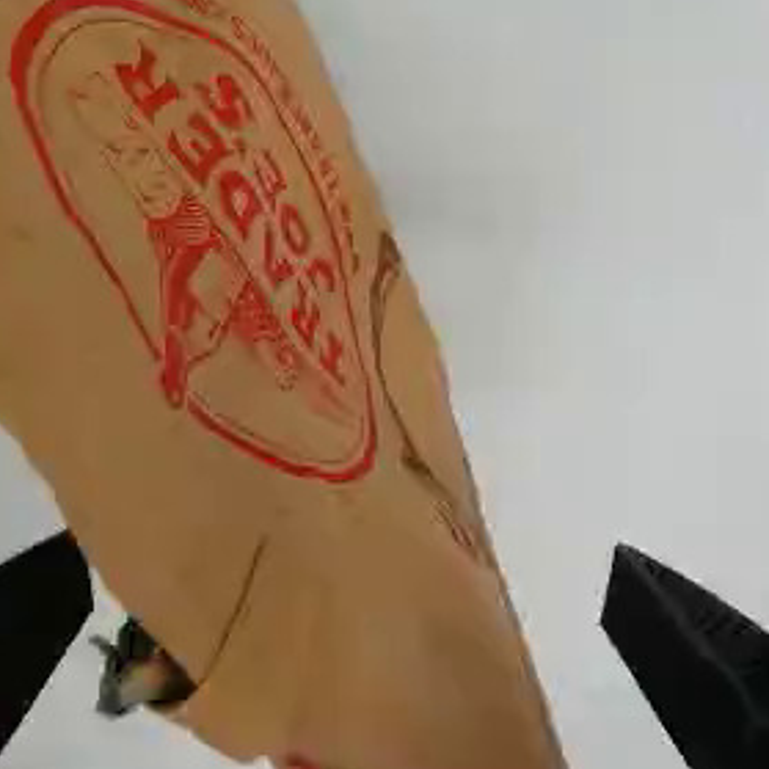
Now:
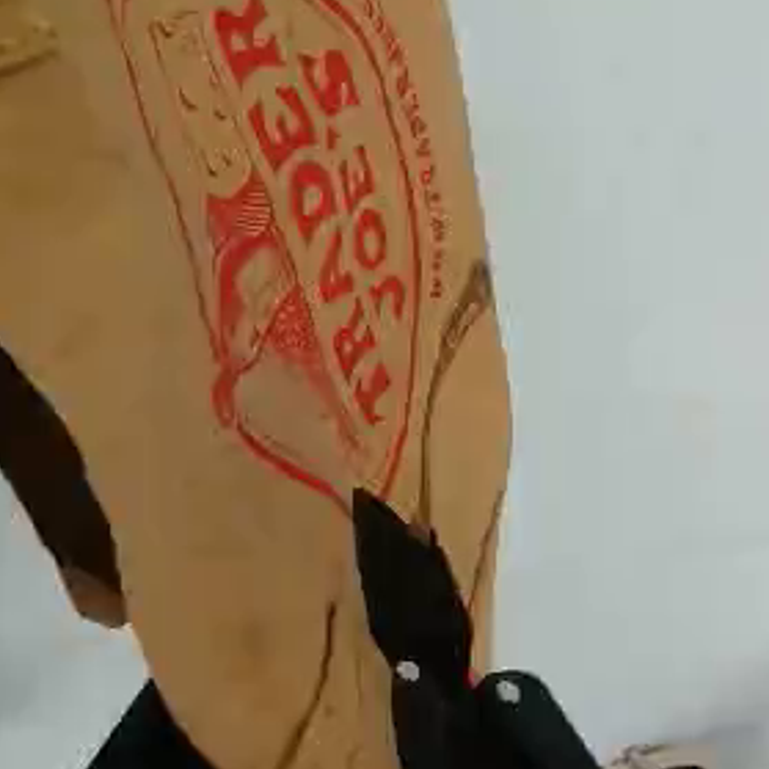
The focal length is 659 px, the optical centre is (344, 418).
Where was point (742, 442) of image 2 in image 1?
out of view
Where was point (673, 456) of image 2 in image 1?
out of view
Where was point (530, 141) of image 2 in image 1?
out of view
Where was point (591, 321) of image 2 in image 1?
out of view
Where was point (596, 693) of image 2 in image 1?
out of view
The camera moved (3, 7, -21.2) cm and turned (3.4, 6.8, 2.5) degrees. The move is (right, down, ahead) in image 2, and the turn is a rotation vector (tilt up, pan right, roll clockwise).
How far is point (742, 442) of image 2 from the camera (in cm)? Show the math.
Match in image 1: out of view, so can't triangulate
Depth ≈ 73.7 cm
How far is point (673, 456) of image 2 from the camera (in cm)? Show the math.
Match in image 1: out of view, so can't triangulate
Depth ≈ 72.1 cm
